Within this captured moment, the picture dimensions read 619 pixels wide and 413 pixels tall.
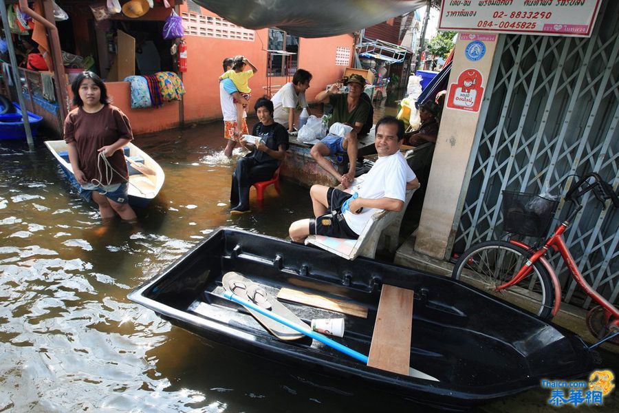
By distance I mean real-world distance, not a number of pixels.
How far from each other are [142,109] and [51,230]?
15.1ft

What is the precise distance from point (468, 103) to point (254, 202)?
10.6ft

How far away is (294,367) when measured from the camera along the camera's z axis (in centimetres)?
262

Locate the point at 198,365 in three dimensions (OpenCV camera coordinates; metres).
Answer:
(-0.82, 1.17, 2.76)

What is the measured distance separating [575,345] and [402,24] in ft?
86.2

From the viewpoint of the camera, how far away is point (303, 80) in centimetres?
581

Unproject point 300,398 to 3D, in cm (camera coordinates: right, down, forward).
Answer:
(-6, 132, 255)

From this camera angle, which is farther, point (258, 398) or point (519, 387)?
point (258, 398)

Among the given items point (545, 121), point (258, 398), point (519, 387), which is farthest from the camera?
point (545, 121)

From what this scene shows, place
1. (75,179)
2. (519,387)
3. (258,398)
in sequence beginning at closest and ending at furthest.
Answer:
(519,387) → (258,398) → (75,179)

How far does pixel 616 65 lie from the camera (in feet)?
8.92

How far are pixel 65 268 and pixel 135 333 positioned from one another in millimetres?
1302

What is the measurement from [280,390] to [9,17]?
8.16 meters

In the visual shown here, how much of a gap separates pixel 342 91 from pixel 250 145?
5.03 feet

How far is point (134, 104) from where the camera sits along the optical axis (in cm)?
784

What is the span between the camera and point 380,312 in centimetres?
283

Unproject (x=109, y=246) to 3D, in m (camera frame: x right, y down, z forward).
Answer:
(-2.21, 0.44, 4.11)

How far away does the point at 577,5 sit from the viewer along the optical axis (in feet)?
8.55

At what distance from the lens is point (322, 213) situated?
12.9ft

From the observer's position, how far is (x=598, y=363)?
7.38 ft

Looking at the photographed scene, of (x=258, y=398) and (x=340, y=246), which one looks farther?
(x=340, y=246)

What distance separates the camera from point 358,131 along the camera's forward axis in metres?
5.05

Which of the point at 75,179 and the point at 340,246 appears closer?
the point at 340,246
